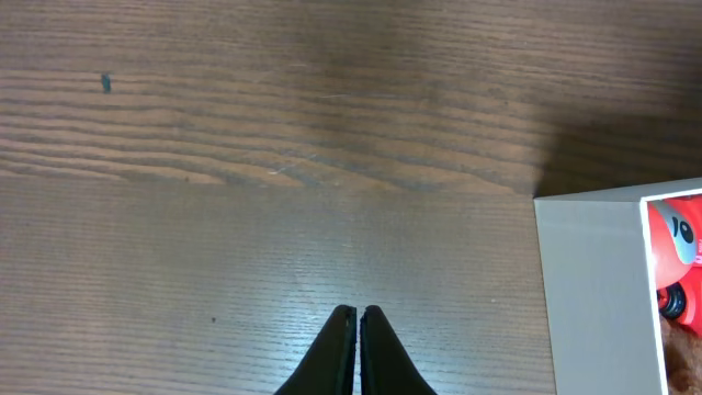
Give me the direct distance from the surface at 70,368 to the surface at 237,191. 18.6cm
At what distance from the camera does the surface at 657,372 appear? 17.4cm
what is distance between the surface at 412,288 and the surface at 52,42 33.4cm
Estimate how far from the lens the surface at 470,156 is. 27.3cm
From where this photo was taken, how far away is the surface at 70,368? 26.9cm
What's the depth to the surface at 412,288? 27.3cm
